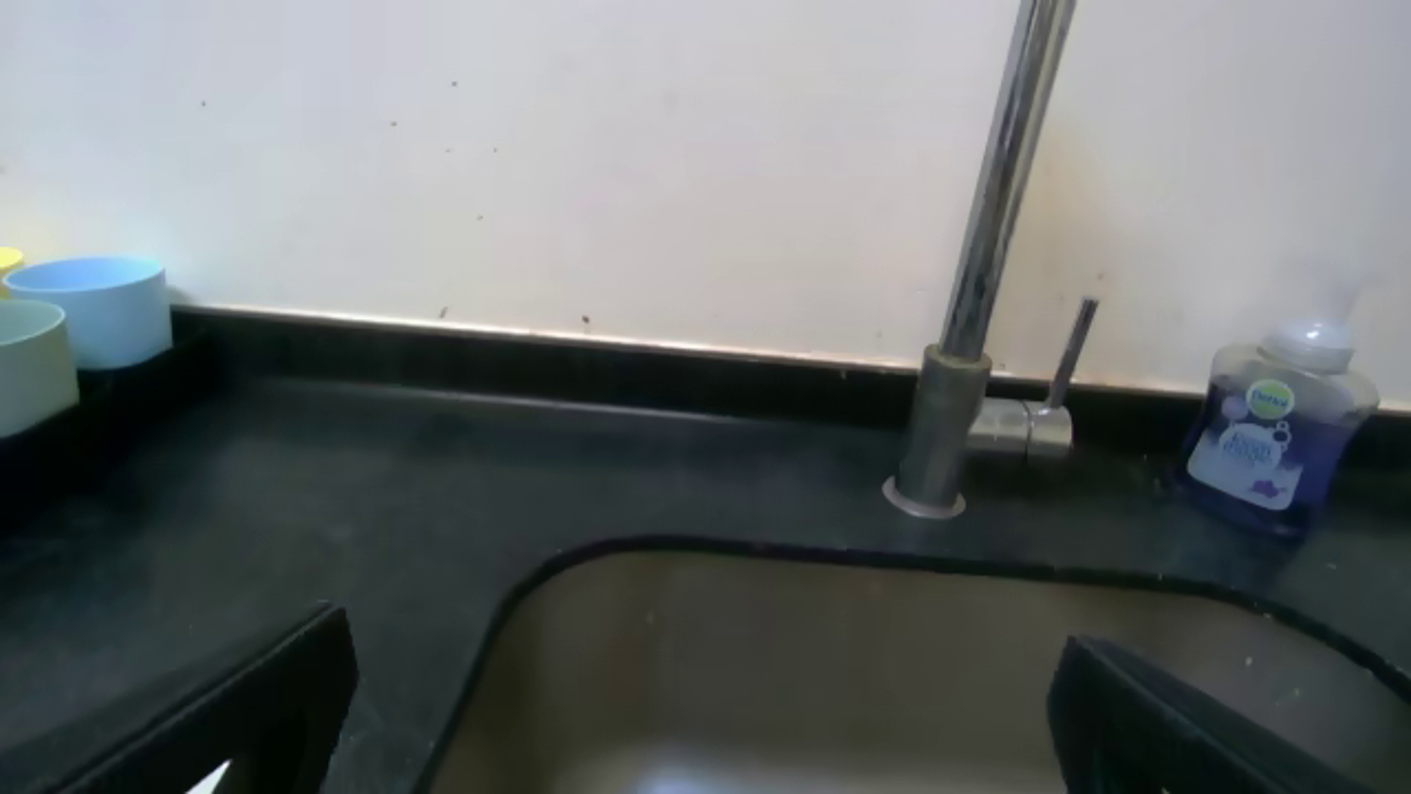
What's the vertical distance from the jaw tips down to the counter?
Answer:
The tool tip's height over the counter is 17.0 centimetres.
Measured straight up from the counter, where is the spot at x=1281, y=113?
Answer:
Relative to the counter, the height of the spot at x=1281, y=113 is 22.1 centimetres.
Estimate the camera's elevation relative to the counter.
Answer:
The camera is 24.3 centimetres above the counter.
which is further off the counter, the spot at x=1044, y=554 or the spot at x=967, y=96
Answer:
The one that's higher is the spot at x=967, y=96.
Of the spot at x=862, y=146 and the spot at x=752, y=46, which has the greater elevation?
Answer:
Of the spot at x=862, y=146 and the spot at x=752, y=46, the spot at x=752, y=46 is higher.
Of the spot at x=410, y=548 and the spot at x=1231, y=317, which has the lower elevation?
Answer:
Of the spot at x=410, y=548 and the spot at x=1231, y=317, the spot at x=410, y=548 is lower.
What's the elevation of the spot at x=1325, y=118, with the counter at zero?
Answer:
Relative to the counter, the height of the spot at x=1325, y=118 is 21.9 centimetres.
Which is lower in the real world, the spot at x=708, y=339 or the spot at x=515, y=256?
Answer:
Of the spot at x=708, y=339 and the spot at x=515, y=256, the spot at x=708, y=339 is lower.
